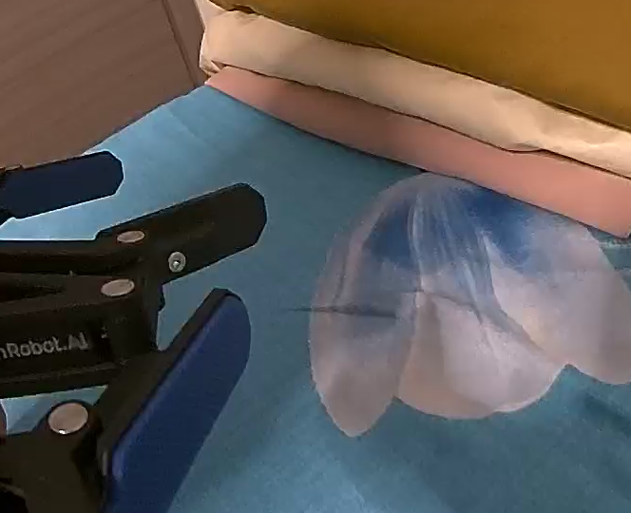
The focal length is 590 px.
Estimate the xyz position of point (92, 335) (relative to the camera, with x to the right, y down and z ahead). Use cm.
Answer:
(-4.9, 1.8, 12.0)

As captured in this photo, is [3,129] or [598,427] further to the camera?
[3,129]

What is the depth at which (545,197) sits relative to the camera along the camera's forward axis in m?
0.223

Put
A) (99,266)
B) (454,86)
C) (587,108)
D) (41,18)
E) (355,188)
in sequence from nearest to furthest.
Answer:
(99,266) < (587,108) < (454,86) < (355,188) < (41,18)

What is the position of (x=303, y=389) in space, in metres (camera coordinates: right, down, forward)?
(-0.006, 0.050, 0.217)

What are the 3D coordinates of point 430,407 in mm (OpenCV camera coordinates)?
(37, 52, 194)

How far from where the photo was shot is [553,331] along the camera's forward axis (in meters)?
0.195

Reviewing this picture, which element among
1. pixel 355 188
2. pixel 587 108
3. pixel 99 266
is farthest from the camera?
pixel 355 188

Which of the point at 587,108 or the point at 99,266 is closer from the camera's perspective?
the point at 99,266

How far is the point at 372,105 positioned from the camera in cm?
28.4

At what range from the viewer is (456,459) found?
0.176 meters

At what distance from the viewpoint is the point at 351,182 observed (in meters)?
0.293

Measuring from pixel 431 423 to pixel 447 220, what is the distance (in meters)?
0.097

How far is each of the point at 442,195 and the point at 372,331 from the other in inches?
3.03

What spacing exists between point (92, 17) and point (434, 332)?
1.277 m

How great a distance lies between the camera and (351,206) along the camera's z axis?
0.920 ft

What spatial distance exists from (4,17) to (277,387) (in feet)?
4.012

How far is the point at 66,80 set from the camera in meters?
1.240

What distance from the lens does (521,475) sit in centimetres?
16.4

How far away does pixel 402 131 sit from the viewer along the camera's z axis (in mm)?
275

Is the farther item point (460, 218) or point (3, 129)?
point (3, 129)

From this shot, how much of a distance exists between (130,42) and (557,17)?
4.232 ft

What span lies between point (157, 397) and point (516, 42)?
0.611 feet
